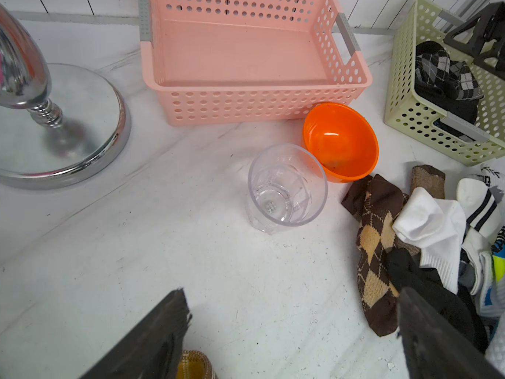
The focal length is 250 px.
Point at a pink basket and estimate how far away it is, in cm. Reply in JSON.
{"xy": [240, 56], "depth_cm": 40.4}
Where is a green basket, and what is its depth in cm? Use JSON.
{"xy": [411, 113], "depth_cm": 40.3}
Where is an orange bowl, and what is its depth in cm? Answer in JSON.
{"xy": [341, 141], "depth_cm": 37.4}
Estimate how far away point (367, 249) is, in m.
0.299
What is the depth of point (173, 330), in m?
0.085
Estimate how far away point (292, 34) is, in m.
0.465
